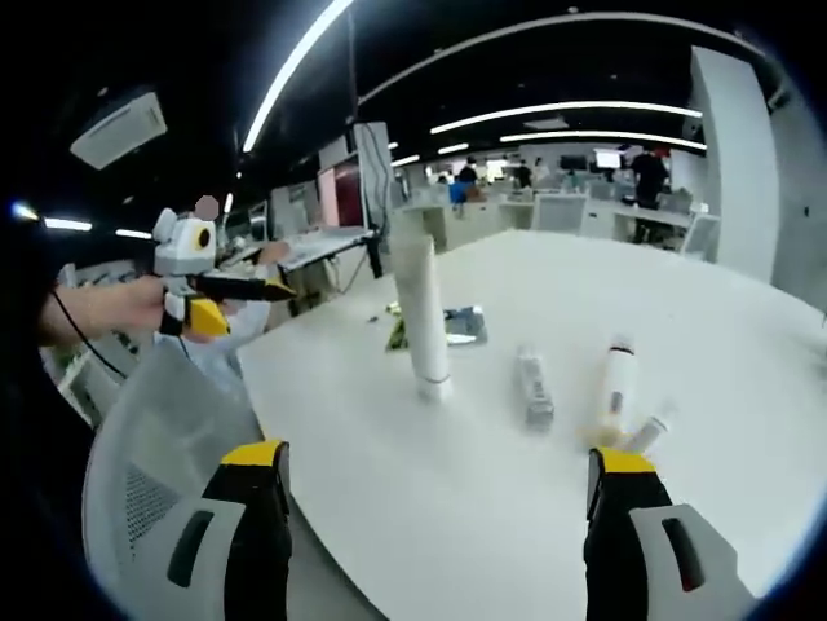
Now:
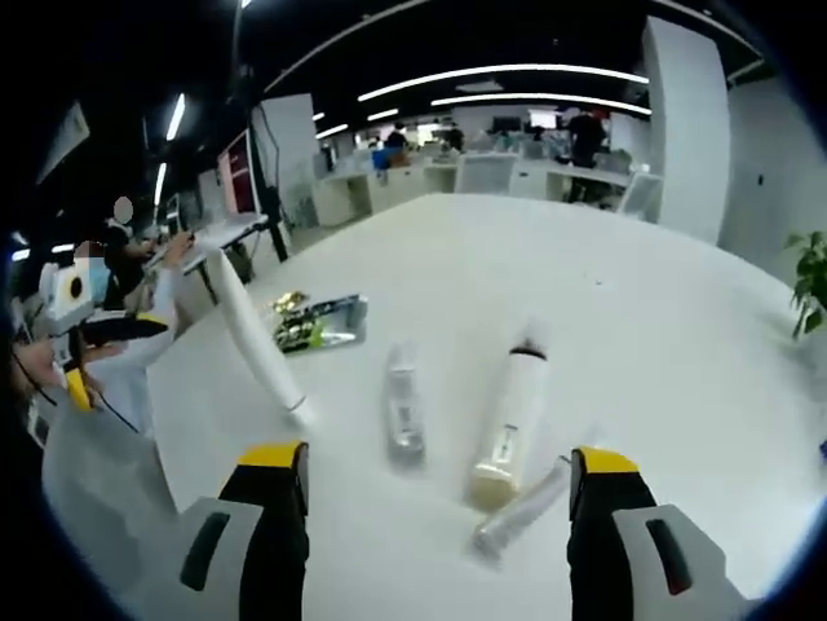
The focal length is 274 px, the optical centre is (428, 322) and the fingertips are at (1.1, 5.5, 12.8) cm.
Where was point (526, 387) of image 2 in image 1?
[624, 372]
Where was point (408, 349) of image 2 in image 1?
[529, 346]
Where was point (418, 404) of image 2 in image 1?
[544, 381]
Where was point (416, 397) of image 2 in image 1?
[543, 377]
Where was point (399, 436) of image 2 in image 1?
[536, 400]
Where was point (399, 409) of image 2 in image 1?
[535, 382]
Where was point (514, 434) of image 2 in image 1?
[621, 399]
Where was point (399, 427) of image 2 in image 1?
[536, 394]
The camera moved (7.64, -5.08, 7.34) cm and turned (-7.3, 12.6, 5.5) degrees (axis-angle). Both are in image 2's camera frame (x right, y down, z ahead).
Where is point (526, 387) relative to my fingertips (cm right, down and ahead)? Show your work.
In image 1: (624, 372)
Lens distortion: large, but it mostly cancels out here
Without the rotation = (624, 372) rotated by (7.3, -12.6, -5.5) degrees = (545, 319)
Disparity in y = 319 - 387 = -68 px
Pixels from centre = 319 - 322 = -3 px
Depth = (focal length × move down - pixels from centre × move ahead) / disparity = (274 × (-5.08) - (-3) × 7.34) / (-68) = (-1391.92 - (-22.02)) / (-68) = -1369.9 / (-68) = 20.1 cm
Right of the camera ≈ 7.6 cm
Down from the camera ≈ 5.0 cm
Offset = (right, down, depth) - fingertips = (7.6, 5.0, 20.1) - (1.1, 5.5, 12.8) = (6.5, -0.5, 7.3) cm
Would closing now pinch that exact spot? no
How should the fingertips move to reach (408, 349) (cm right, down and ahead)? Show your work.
In image 1: (529, 346)
Lens distortion: too large to triangulate
Depth ≈ 28.0 cm
Right of the camera = (x - centre x) × depth / focal length = (408 - 428) × 28.0 / 274 = -2.0 cm
Down from the camera = (y - centre y) × depth / focal length = (349 - 322) × 28.0 / 274 = 2.8 cm
Offset = (right, down, depth) - fingertips = (-2.0, 2.8, 28.0) - (1.1, 5.5, 12.8) = (-3.1, -2.7, 15.2) cm
Would closing now pinch that exact spot? no
